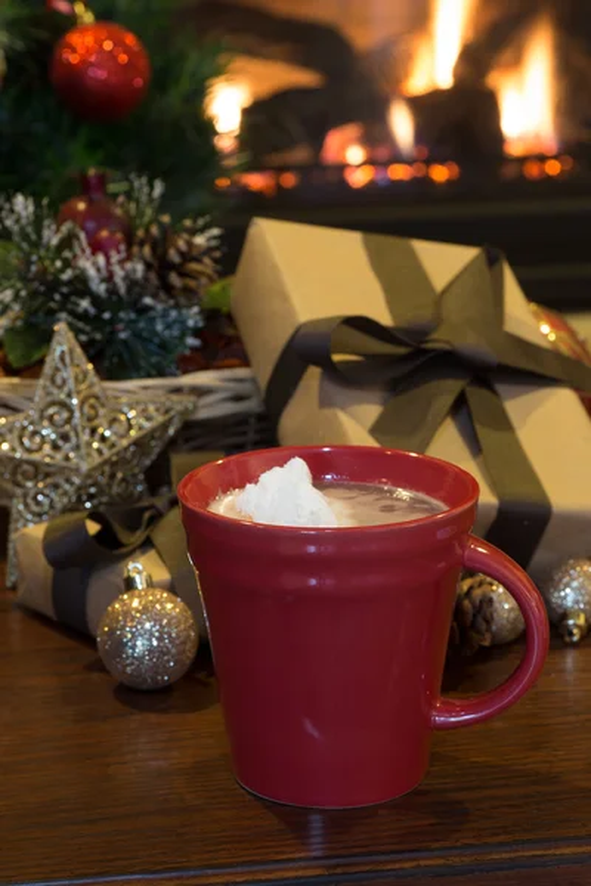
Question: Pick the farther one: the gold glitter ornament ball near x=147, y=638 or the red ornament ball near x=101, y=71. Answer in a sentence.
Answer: Of the gold glitter ornament ball near x=147, y=638 and the red ornament ball near x=101, y=71, the more remote from the camera is the red ornament ball.

